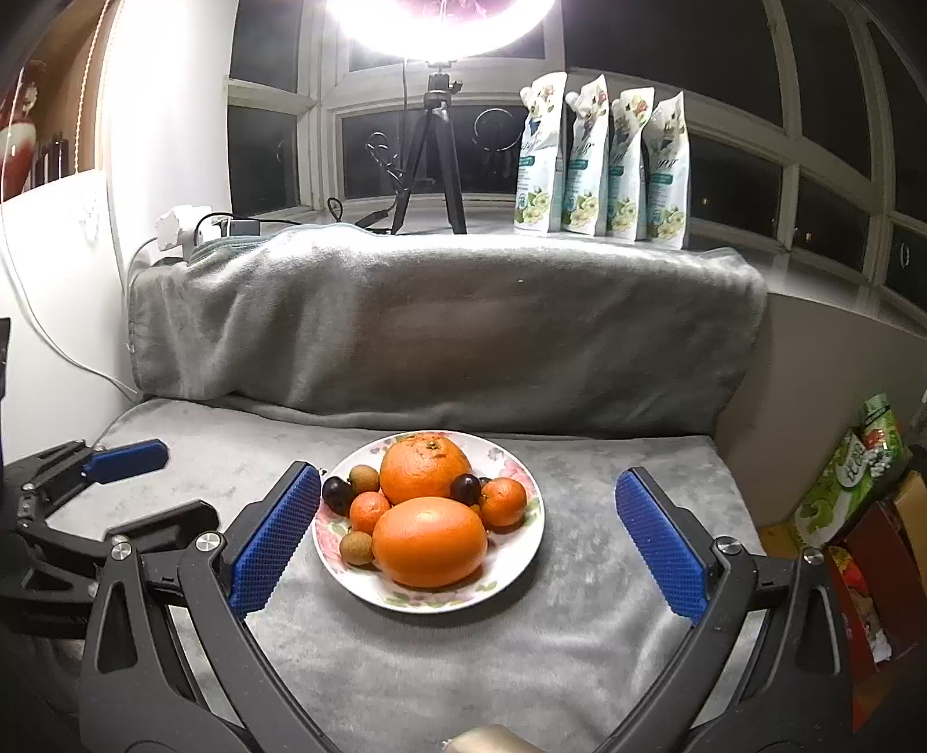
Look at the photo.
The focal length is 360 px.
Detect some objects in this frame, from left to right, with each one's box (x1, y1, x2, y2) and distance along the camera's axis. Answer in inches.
1. grey blanket: [129, 225, 765, 437], 13.0 in
2. white floral plate: [312, 432, 545, 613], 9.0 in
3. dark purple grape: [322, 476, 356, 516], 10.0 in
4. large orange fruit: [373, 497, 487, 588], 7.7 in
5. large orange fruit: [379, 433, 471, 505], 10.2 in
6. black tripod: [391, 71, 466, 234], 13.3 in
7. dark purple grape: [450, 474, 481, 506], 9.6 in
8. white detergent pouch: [514, 72, 567, 233], 16.2 in
9. white detergent pouch: [563, 75, 609, 236], 16.4 in
10. white detergent pouch: [606, 87, 655, 241], 16.4 in
11. white detergent pouch: [643, 92, 690, 249], 14.5 in

